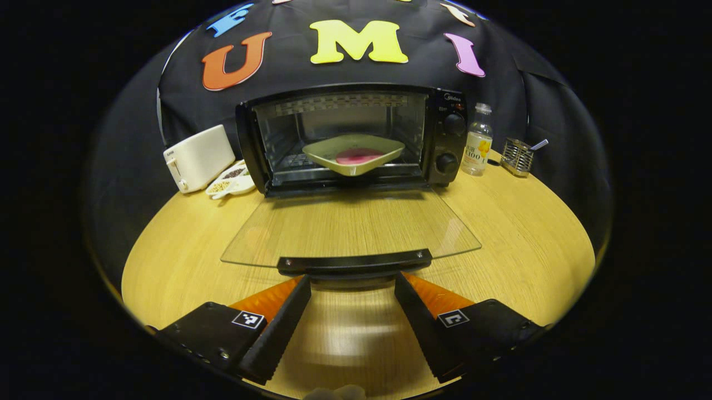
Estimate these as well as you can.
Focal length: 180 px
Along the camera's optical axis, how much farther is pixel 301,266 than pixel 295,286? 0.022m
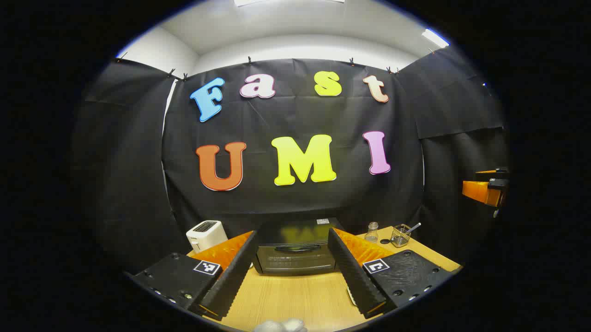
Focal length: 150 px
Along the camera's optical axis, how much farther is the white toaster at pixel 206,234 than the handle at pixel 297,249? 0.099m
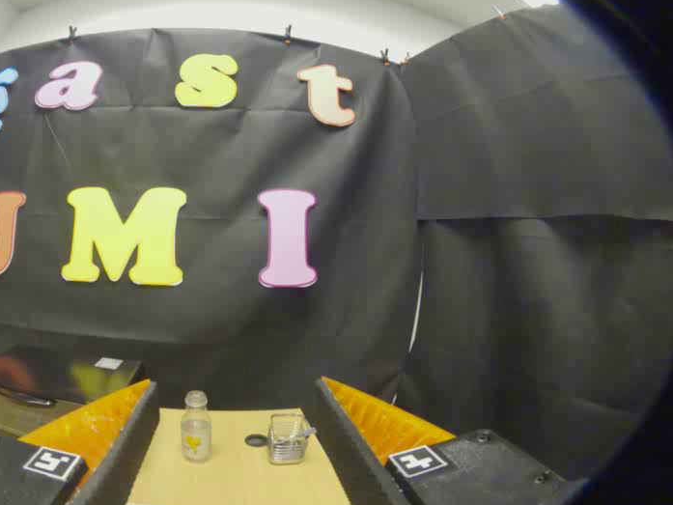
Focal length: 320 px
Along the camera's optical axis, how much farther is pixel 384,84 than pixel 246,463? 0.551m
